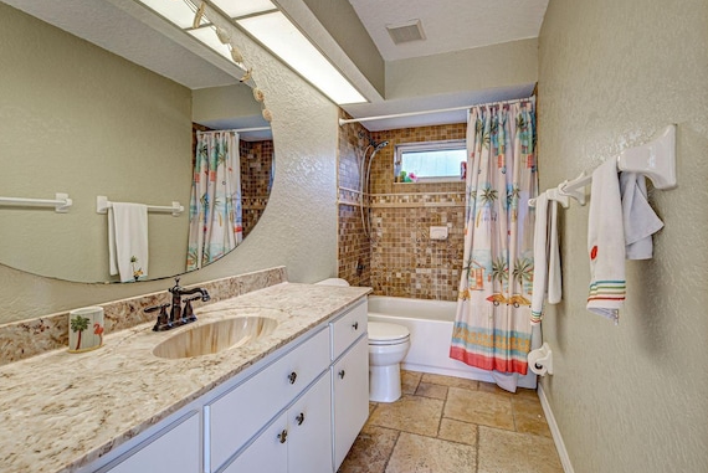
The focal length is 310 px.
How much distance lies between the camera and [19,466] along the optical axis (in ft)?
1.66

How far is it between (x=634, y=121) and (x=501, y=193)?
60.8 inches

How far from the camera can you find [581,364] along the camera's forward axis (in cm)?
132

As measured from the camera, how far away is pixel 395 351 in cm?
210

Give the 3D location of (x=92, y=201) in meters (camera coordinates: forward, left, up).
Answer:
(1.01, 0.81, 0.11)

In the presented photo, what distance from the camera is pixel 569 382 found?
1.50 meters

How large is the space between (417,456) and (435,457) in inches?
3.6

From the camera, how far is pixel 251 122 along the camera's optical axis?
1652 mm

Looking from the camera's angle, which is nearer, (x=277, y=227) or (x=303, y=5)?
(x=303, y=5)

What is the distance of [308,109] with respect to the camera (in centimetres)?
219

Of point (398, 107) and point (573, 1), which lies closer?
point (573, 1)

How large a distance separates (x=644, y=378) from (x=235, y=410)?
3.57ft

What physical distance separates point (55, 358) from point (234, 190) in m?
0.90

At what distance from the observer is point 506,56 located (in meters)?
2.24

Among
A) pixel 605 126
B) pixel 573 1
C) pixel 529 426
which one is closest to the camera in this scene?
pixel 605 126

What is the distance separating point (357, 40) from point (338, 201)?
1.17 meters

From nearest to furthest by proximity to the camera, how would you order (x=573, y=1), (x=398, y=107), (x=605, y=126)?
(x=605, y=126), (x=573, y=1), (x=398, y=107)

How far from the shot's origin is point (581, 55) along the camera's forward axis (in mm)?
1254

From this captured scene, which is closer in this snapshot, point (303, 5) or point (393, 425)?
point (303, 5)

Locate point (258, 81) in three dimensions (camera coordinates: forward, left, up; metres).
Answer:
(1.70, 0.50, 0.83)

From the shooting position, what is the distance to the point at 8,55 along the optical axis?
2.79 feet

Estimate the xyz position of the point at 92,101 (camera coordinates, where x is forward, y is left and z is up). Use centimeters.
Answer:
(101, 80, 42)

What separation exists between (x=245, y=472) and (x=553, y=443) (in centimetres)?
171
